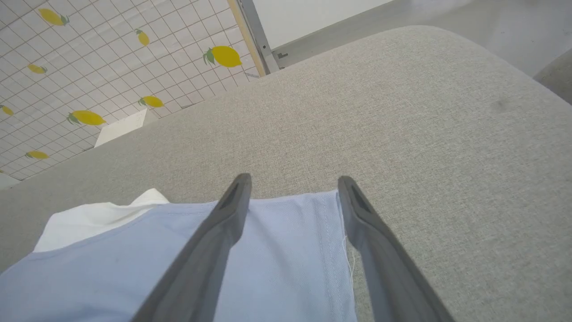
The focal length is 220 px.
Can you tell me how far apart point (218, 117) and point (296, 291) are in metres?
0.244

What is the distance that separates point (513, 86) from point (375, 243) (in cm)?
28.4

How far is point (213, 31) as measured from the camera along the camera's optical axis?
0.709 m

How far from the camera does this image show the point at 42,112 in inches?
30.36

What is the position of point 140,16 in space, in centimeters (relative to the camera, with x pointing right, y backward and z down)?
(-44.0, -63.4, -42.3)

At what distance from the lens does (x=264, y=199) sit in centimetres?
21.1

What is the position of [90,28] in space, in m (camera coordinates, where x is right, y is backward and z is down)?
(-0.586, -0.623, -0.389)

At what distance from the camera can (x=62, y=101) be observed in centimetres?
76.0

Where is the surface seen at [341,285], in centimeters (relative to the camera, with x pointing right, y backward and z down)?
(3.9, -15.8, 9.2)

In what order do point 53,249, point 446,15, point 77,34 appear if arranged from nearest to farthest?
1. point 53,249
2. point 77,34
3. point 446,15

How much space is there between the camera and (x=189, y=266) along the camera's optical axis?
0.063 metres

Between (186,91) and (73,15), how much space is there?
0.370 metres

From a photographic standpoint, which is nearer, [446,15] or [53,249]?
[53,249]

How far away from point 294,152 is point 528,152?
210 mm

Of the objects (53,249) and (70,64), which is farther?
(70,64)

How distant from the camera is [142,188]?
0.266m

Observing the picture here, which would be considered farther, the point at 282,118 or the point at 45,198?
the point at 45,198

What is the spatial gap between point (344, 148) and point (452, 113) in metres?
0.117

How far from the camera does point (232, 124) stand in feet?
0.967

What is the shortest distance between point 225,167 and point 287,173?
0.244 feet

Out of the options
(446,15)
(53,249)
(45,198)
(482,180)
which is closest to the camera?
(482,180)

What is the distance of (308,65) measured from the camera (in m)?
0.336

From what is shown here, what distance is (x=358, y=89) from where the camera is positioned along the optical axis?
272mm
